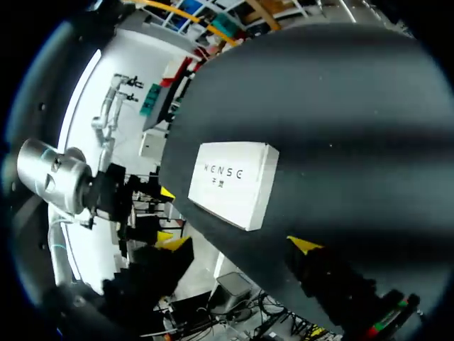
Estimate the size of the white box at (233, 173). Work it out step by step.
Actual span ≈ 15.0 cm
Edge pixels: (222, 219), (242, 142)
Span in the image = √((242 - 222)² + (219 - 142)²) = 80 px
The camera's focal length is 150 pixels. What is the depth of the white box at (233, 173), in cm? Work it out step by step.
Distance = focal length · actual span / span in the image = 150 · 15.0 / 80 = 28.1 cm
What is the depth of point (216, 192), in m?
0.299
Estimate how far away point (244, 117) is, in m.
0.331
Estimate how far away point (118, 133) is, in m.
2.042
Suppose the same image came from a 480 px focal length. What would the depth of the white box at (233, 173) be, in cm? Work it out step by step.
Distance = focal length · actual span / span in the image = 480 · 15.0 / 80 = 90.0 cm
